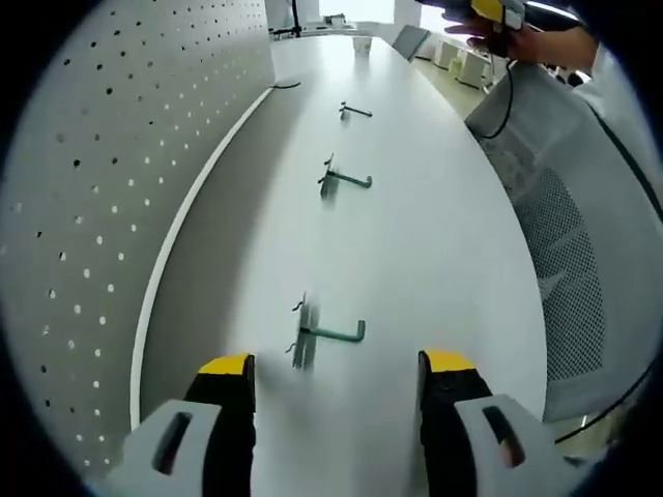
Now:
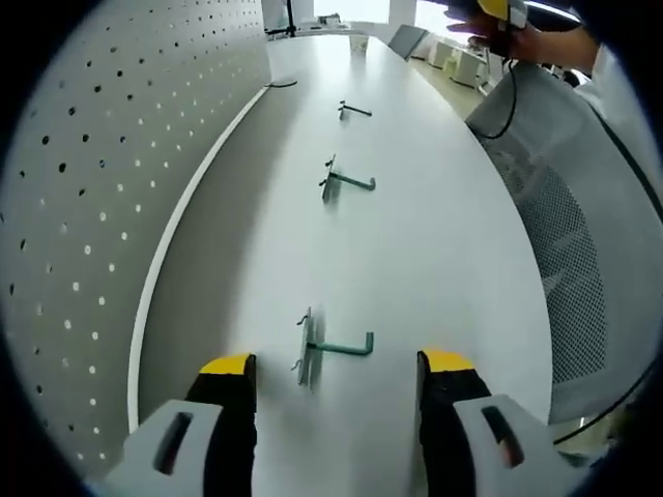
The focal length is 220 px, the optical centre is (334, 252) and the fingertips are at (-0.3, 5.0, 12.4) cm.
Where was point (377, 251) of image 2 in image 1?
[372, 245]
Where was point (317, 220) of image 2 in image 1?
[315, 216]
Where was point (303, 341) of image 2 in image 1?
[297, 325]
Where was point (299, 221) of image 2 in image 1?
[298, 216]
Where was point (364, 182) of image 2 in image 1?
[361, 180]
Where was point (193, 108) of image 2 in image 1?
[199, 108]
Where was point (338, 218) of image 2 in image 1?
[335, 215]
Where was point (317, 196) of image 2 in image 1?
[315, 192]
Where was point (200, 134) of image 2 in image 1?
[206, 133]
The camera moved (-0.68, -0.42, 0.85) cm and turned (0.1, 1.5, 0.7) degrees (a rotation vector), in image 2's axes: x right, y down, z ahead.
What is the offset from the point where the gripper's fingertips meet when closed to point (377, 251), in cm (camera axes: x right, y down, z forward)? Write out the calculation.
In image 1: (372, 245)
Lens distortion: small
Without the rotation = (372, 245) rotated by (-0.1, -1.5, -0.7) degrees = (366, 245)
Parallax in x = 366 - 377 = -11 px
Pixels from centre = 366 - 334 = 32 px
Depth = (focal length * move right - pixels from centre * move ahead) / parallax = (220 * (-0.68) - 32 * 0.85) / (-11) = (-149.6 - 27.2) / (-11) = -176.8 / (-11) = 16.1 cm
Right of the camera = (x - centre x) * depth / focal length = (377 - 334) * 16.1 / 220 = 3.1 cm
Down from the camera = (y - centre y) * depth / focal length = (251 - 252) * 16.1 / 220 = -0.1 cm
From the fingertips = (right, down, depth) - fingertips = (3.1, -0.1, 16.1) - (-0.3, 5.0, 12.4) = (3.4, -5.1, 3.7) cm
Would the fingertips close on that exact spot? no
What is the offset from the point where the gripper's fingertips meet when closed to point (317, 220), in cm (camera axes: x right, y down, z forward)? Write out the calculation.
In image 1: (315, 216)
Lens distortion: small
Without the rotation = (315, 216) rotated by (-0.1, -1.5, -0.7) degrees = (309, 217)
Parallax in x = 309 - 317 = -8 px, too small to triangulate
Depth ≈ 16.8 cm
Right of the camera = (x - centre x) * depth / focal length = (317 - 334) * 16.8 / 220 = -1.3 cm
Down from the camera = (y - centre y) * depth / focal length = (220 - 252) * 16.8 / 220 = -2.4 cm
From the fingertips = (right, down, depth) - fingertips = (-1.3, -2.4, 16.8) - (-0.3, 5.0, 12.4) = (-1.0, -7.4, 4.4) cm
Would the fingertips close on that exact spot? no
